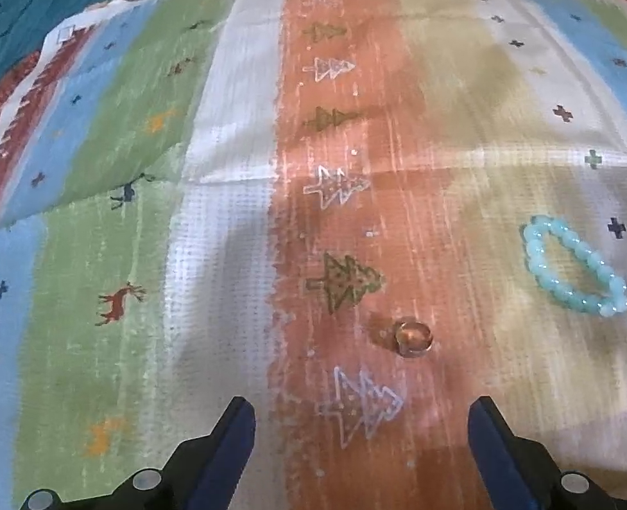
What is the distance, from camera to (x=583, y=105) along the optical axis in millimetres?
270

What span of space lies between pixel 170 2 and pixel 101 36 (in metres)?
0.105

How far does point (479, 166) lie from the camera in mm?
245

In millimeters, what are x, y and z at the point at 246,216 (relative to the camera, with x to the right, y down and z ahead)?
(-42, -24, 241)

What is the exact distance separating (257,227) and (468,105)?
0.185 meters

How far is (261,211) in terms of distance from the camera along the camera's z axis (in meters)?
0.242

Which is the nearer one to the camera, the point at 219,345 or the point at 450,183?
the point at 219,345

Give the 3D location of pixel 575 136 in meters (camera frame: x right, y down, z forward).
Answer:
(0.200, -0.101, 0.250)

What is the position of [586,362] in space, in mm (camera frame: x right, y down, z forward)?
(152, 56, 176)

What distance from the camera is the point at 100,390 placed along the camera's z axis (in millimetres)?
194

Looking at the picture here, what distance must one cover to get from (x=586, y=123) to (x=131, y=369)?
0.376 meters

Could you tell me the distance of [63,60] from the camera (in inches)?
16.73

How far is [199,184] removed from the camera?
10.03 inches

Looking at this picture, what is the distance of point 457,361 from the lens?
7.36 inches

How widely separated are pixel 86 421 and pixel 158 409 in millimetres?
52

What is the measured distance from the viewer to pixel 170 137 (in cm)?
28.6

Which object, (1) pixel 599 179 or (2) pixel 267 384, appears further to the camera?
(1) pixel 599 179

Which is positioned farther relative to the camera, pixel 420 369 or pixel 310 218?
pixel 310 218

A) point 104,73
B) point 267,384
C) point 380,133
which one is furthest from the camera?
point 104,73

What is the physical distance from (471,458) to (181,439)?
146 mm

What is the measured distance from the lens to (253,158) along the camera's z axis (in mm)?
264

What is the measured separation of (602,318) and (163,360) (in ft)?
0.836

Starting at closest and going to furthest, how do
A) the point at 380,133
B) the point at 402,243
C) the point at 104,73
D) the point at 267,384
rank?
the point at 267,384, the point at 402,243, the point at 380,133, the point at 104,73
